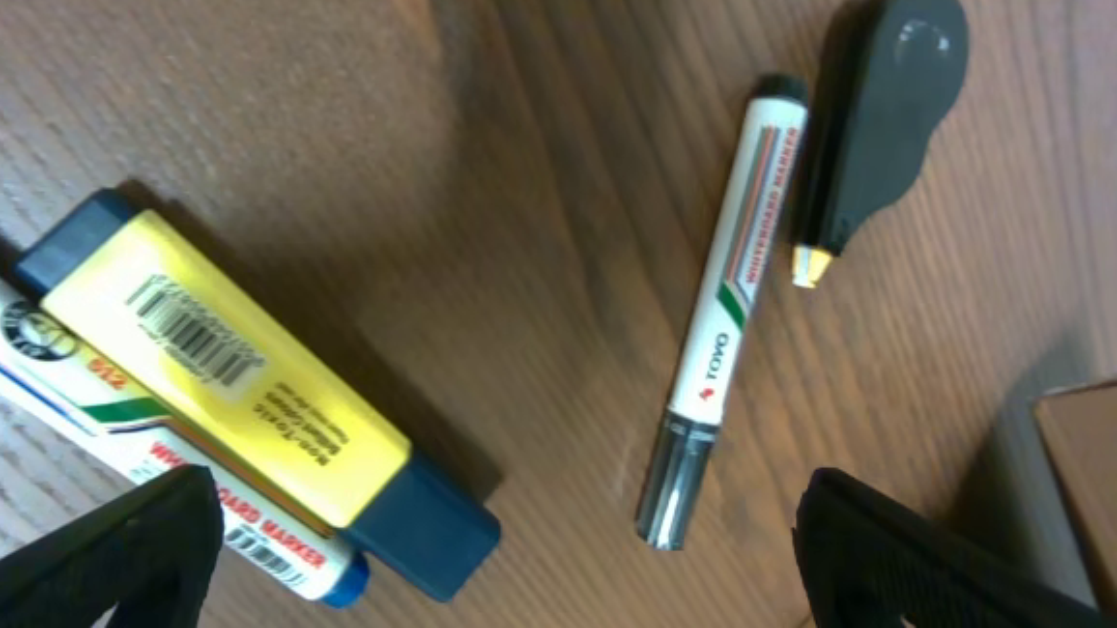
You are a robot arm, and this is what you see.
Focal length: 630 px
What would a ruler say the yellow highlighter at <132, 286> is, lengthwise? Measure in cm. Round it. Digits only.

11

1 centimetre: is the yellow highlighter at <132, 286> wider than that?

Yep.

